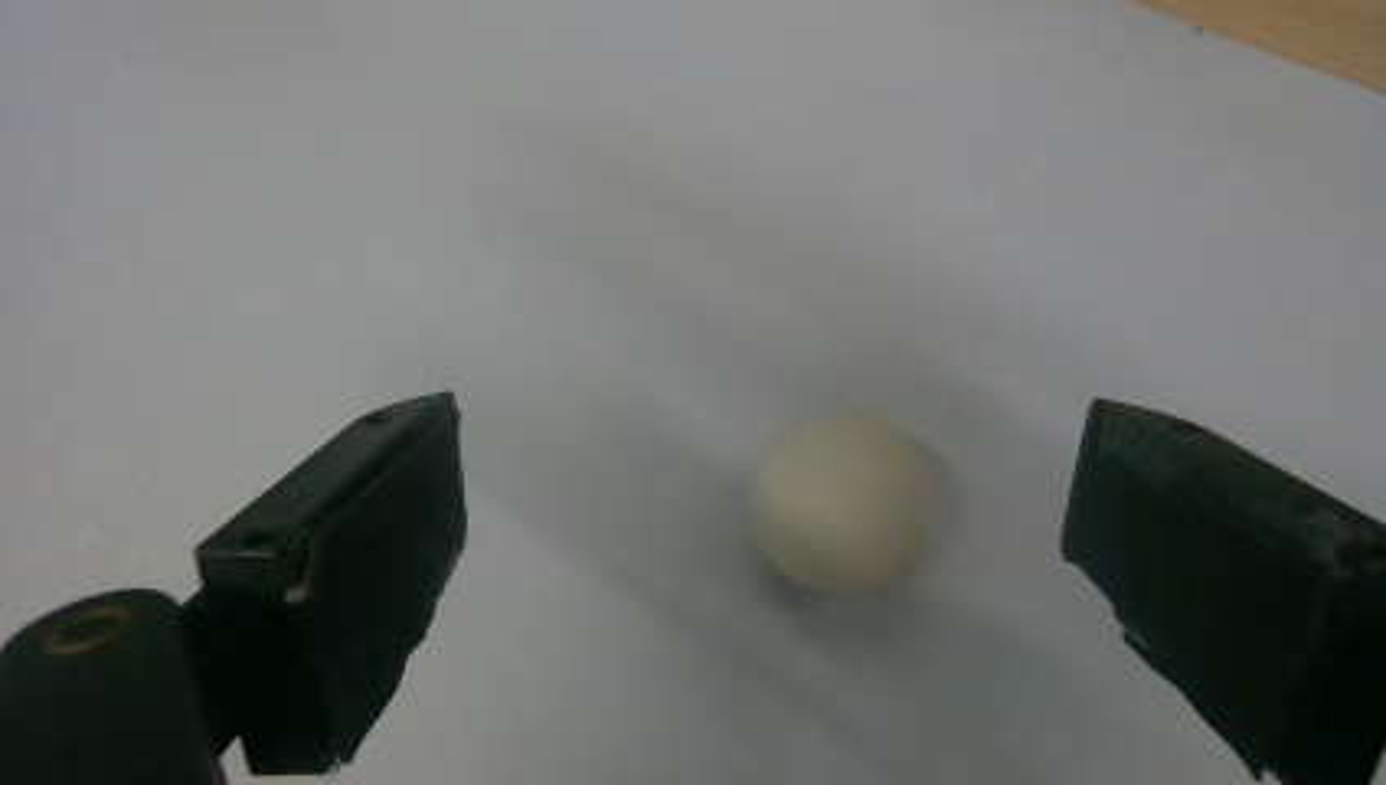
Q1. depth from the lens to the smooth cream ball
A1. 0.141 m.

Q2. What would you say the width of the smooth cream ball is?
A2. 0.036 m.

